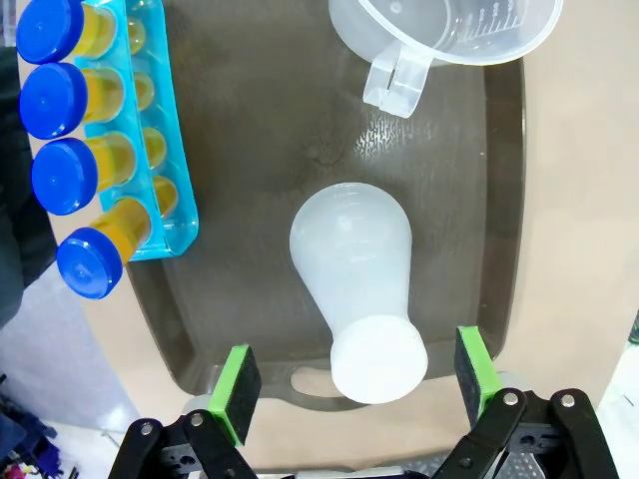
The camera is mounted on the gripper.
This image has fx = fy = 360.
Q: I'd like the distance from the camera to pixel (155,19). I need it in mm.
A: 182 mm.
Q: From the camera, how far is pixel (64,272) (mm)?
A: 143 mm.
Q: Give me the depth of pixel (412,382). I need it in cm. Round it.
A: 13 cm.
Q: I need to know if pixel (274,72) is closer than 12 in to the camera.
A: Yep.
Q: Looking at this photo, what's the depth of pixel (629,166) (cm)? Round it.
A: 24 cm.
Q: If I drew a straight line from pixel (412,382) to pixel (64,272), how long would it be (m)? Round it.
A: 0.17 m.
